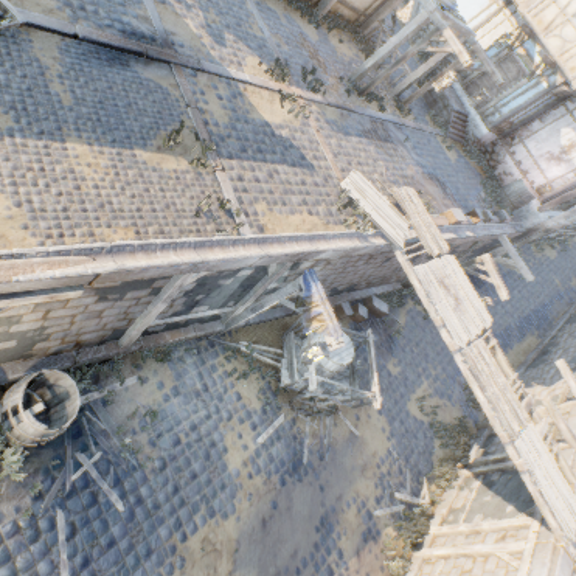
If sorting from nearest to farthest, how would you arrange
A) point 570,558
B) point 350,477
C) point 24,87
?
point 24,87
point 570,558
point 350,477

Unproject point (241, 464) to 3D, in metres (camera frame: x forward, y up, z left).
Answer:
(10.66, -3.63, 1.05)

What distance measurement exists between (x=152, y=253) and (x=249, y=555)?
254 inches

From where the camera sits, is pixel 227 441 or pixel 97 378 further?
pixel 227 441

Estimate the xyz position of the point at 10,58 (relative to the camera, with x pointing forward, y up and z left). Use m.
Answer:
(6.40, 3.32, 4.02)

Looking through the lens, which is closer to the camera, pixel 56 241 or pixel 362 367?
pixel 56 241

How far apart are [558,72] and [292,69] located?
11.6 m

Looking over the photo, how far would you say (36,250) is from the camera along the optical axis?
18.1 ft

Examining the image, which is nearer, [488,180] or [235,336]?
[235,336]

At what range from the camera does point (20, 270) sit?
5313 mm

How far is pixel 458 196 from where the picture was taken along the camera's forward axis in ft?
58.1

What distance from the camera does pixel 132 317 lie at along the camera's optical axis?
8.56 metres

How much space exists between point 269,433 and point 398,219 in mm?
6000

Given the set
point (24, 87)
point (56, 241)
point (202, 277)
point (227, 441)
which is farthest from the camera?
point (227, 441)

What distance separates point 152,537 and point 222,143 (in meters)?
7.14

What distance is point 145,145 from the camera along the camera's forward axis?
7.70 metres

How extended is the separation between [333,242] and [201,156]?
3.38m

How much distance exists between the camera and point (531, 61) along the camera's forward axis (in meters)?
19.7

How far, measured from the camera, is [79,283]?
610 cm

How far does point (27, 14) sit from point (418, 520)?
14.2m

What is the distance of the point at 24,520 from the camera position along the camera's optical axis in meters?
7.28

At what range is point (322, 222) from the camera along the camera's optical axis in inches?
416

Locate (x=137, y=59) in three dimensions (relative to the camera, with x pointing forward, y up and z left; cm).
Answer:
(848, 420, 277)
